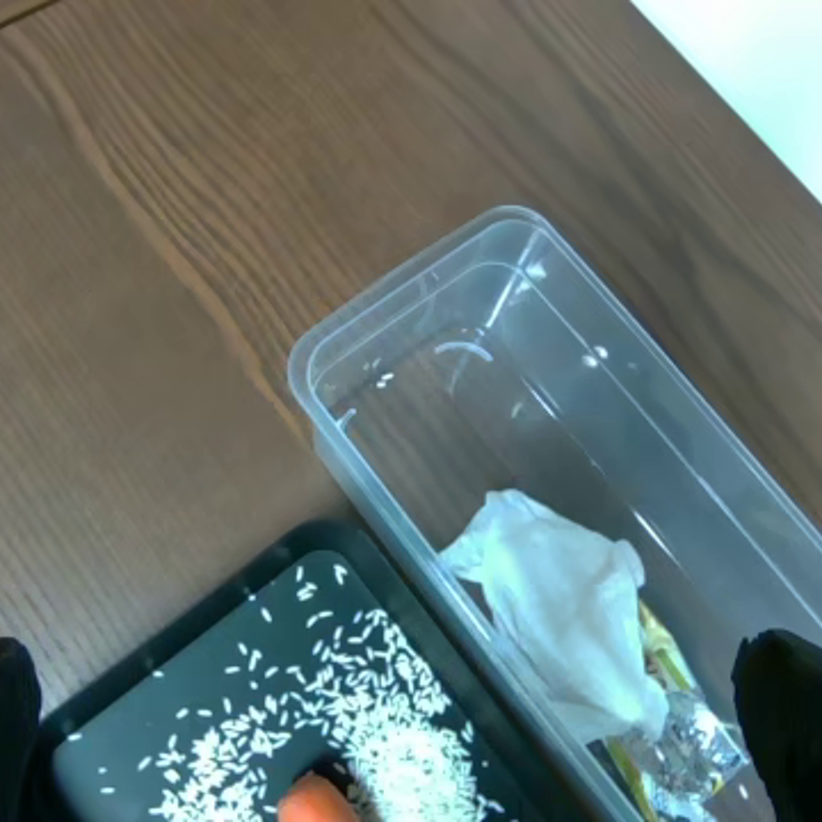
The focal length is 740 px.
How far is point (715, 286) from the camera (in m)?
0.444
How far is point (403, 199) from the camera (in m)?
0.431
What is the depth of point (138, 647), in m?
0.341
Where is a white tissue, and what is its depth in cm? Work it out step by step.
Pixel: (558, 574)
Opposite edges: (495, 491), (659, 733)
Size in the image = √((659 - 495)² + (733 - 491)²) = 292 px
Actual size ≈ 13.2 cm
Depth = focal length × actual size / size in the image = 740 × 13.2 / 292 = 33.5 cm
